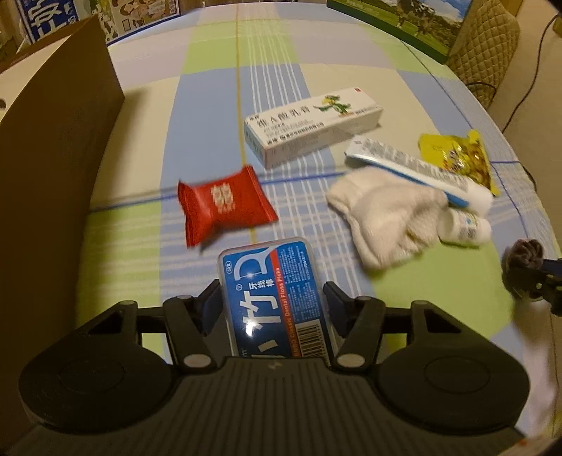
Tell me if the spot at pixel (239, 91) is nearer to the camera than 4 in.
No.

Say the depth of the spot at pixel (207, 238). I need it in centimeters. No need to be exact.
18

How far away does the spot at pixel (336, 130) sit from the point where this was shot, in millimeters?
207

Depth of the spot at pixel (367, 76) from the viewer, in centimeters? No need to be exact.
28

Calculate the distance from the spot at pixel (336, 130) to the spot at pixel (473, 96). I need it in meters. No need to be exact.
0.31

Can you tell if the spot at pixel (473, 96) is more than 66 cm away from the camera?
No.

